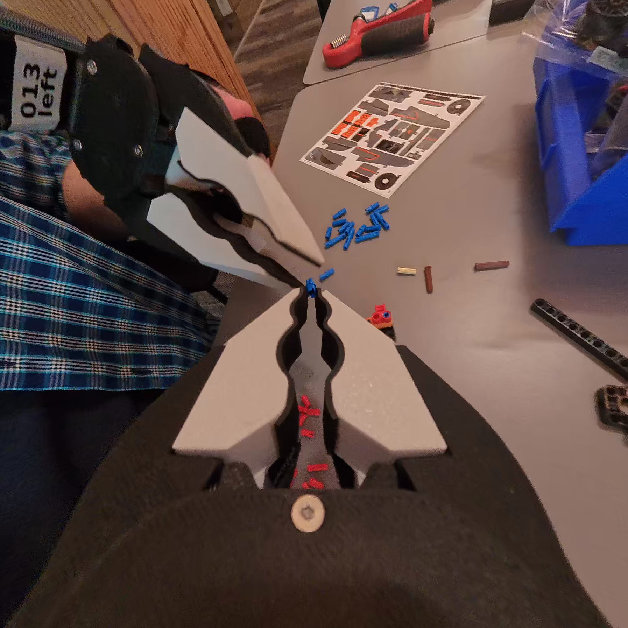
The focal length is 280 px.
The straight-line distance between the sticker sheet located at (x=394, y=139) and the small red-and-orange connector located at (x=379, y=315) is 0.242 metres.
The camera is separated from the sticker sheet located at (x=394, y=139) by 0.339 metres.
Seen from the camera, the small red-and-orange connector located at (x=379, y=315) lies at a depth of 0.223 metres.
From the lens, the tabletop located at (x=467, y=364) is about 0.209 metres away.
